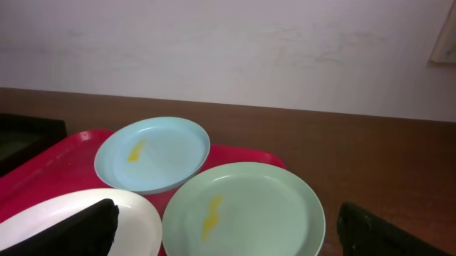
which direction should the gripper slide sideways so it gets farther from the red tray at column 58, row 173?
right

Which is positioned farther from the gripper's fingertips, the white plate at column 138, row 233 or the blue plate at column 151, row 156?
the blue plate

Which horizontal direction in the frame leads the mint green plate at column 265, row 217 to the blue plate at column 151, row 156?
left

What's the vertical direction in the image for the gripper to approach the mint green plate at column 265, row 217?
down

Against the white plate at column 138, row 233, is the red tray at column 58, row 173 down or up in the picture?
up

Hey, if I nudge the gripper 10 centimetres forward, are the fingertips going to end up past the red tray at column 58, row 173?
no

